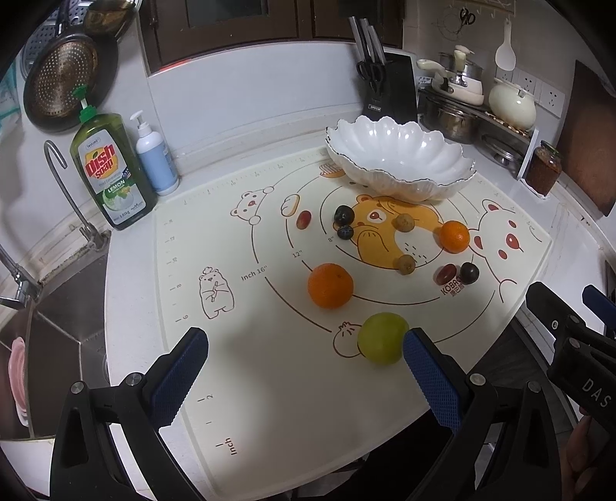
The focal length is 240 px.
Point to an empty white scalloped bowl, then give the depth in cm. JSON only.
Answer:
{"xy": [400, 153], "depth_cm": 45.0}

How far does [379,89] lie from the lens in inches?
17.82

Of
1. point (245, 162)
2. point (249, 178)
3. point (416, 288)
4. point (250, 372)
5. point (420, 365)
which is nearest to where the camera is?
point (420, 365)

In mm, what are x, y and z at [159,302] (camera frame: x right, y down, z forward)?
(-190, 53, 264)

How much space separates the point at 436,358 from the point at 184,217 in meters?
0.402

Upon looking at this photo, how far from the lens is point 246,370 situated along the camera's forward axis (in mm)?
212

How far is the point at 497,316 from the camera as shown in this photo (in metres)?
0.221

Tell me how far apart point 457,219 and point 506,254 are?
0.348 ft

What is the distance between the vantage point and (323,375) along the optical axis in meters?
0.206

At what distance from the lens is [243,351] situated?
0.224 meters

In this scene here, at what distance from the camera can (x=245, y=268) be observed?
0.955 feet

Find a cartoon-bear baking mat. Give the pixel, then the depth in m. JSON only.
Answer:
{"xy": [269, 385], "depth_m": 0.202}

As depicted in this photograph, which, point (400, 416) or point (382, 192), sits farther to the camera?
point (382, 192)

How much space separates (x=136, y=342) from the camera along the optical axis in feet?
0.749

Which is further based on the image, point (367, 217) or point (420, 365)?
point (367, 217)

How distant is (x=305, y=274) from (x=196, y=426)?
8.27 inches

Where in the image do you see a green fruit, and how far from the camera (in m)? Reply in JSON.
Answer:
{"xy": [382, 338], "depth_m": 0.187}

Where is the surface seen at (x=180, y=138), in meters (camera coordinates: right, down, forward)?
(-0.270, -0.266, 0.412)

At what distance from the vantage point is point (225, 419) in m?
0.180

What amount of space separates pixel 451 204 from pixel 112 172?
59.6 centimetres
